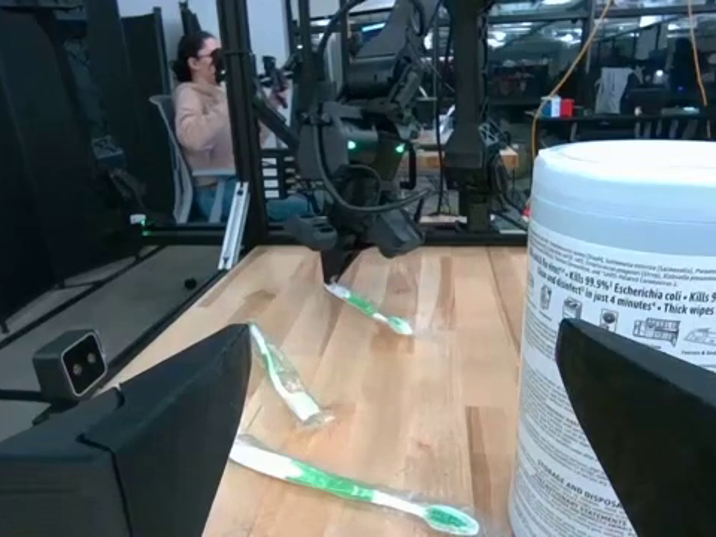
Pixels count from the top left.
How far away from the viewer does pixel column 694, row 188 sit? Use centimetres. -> Pixel column 694, row 188 sits about 13.4 cm away.
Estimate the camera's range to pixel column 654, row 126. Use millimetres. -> I'd estimate 3548 mm.
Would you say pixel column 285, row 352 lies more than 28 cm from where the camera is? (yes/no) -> yes
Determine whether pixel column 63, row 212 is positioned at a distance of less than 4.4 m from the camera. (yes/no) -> yes
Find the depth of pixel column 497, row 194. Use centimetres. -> Pixel column 497, row 194 sits about 74.2 cm away.
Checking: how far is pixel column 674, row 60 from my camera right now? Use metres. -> Roughly 3.524 m from the viewpoint.
